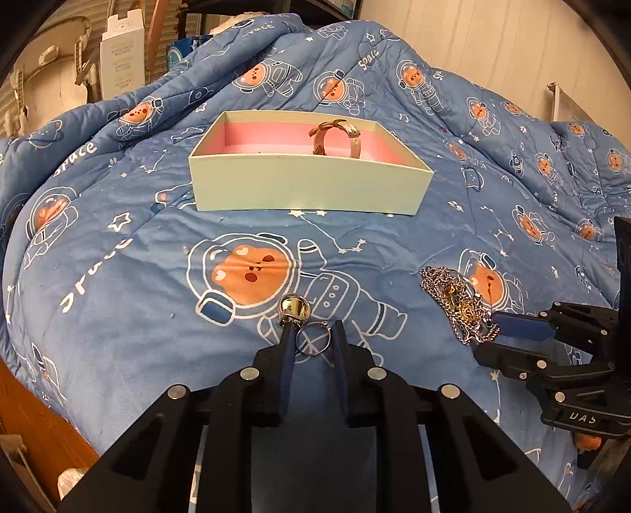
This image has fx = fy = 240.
Check whether the distance from the camera to the gold bell @ x=294, y=309 is below 60 millimeters. -> No
Check whether the distance from the camera to the watch @ x=336, y=135 is below 500 millimeters. -> Yes
Check whether the distance from the camera to the box @ x=307, y=189 is below 90 millimeters. -> No
Check whether the distance from the camera to the quilt @ x=118, y=315 is below 200 millimeters. -> Yes
Check whether the distance from the camera to point x=142, y=311 is below 80 millimeters. -> No
Check whether the distance from the camera to point x=158, y=308 is below 200 millimeters. -> Yes
Depth comparison between point x=441, y=305 and point x=367, y=180: which is farther? -> Point x=367, y=180
